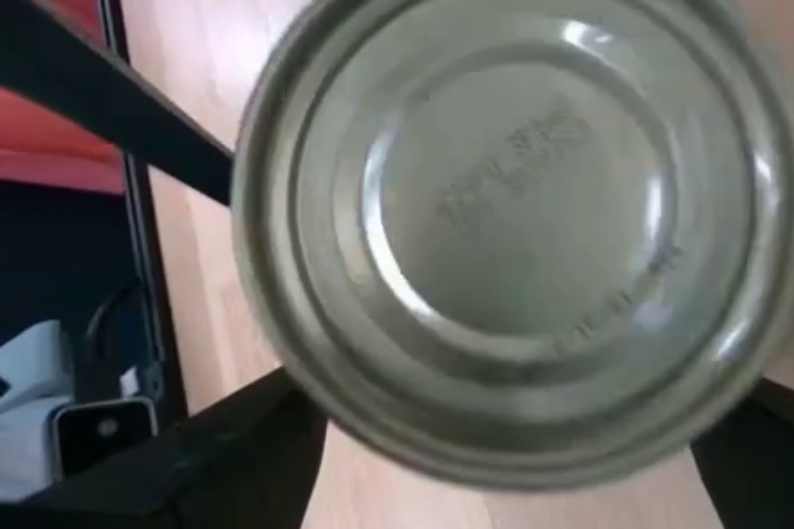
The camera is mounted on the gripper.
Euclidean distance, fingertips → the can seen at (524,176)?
The gap is 48 millimeters.
